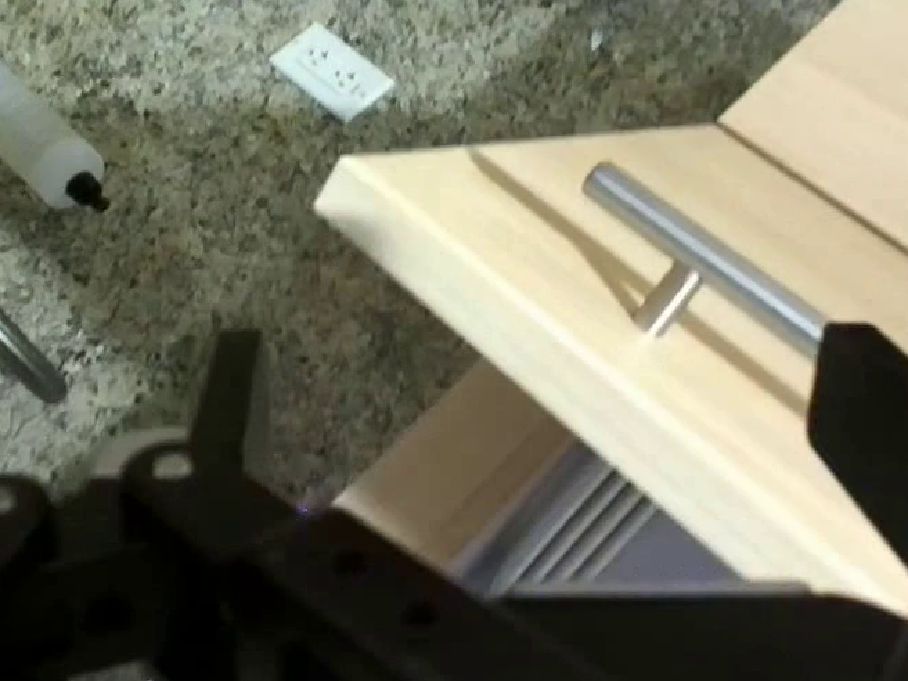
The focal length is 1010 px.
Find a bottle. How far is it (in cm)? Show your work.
Pixel: (47, 152)
Opposite edges: (2, 157), (50, 108)
Size in pixels = √((50 - 2)² + (157 - 108)²) = 69 px
Physical size ≈ 6.1 cm
Distance = focal length · physical size / size in pixels = 1010 · 6.1 / 69 = 89.3 cm
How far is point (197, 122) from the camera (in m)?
0.978
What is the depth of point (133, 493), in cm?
11.0
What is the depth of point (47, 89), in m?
1.003
